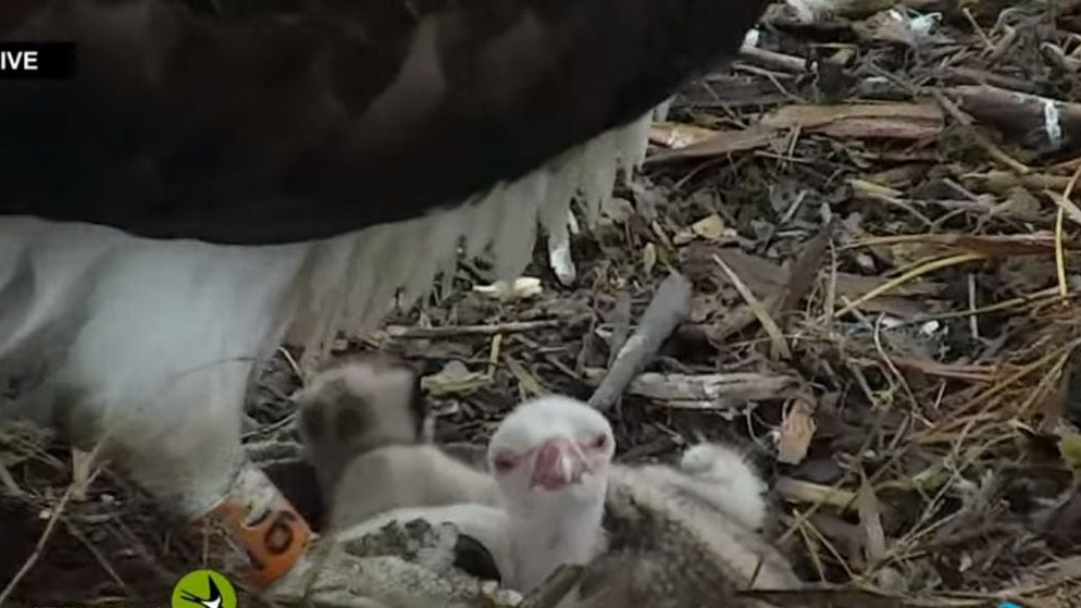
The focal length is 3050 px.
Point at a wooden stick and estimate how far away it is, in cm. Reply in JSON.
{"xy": [645, 339], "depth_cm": 95.8}
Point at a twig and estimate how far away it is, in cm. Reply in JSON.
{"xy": [705, 387], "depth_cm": 95.8}
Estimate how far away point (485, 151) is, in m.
0.94
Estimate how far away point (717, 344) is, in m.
0.96
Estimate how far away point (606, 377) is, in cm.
95.8
